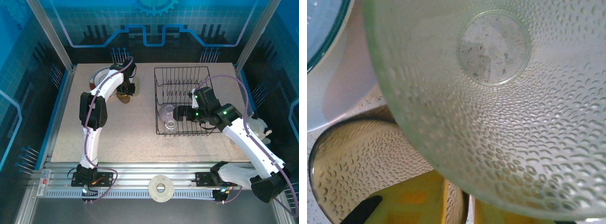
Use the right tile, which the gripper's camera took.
[request] Where does the green-rimmed white plate @ (319,37) sit relative to the end effector, in its frame, along all three axes?
Options: left: 3 inches, up: 3 inches, forward: 1 inch | right: 3 inches, up: 3 inches, forward: 1 inch | right: 3 inches, down: 3 inches, forward: 1 inch | left: 3 inches, down: 3 inches, forward: 1 inch
[reply] left: 3 inches, up: 3 inches, forward: 1 inch
